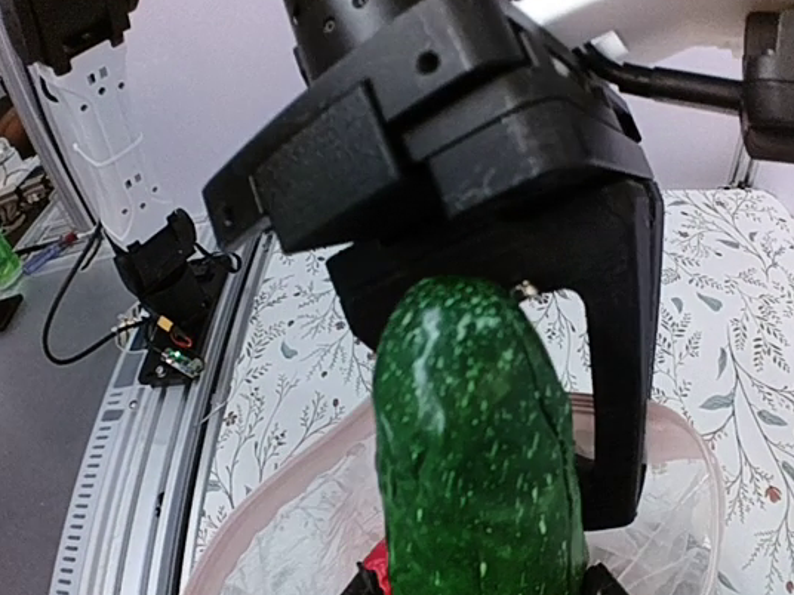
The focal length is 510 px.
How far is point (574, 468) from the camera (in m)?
0.081
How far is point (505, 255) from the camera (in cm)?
8.6
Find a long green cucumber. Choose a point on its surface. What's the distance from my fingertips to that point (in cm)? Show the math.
Where the fingertips would meet: pixel (479, 587), depth ~ 9.3 cm
Long green cucumber: pixel (479, 489), depth ~ 7.0 cm
Ahead = object depth - fingertip depth = 7.0 - 9.3 = -2.3 cm
Right of the fingertips ~ -0.1 cm
Down from the fingertips ~ -3.0 cm
Total distance = sqrt(ahead**2 + right**2 + down**2) = sqrt((-2.3)**2 + (-0.1)**2 + (-3.0)**2) = 3.8 cm
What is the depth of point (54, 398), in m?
0.447
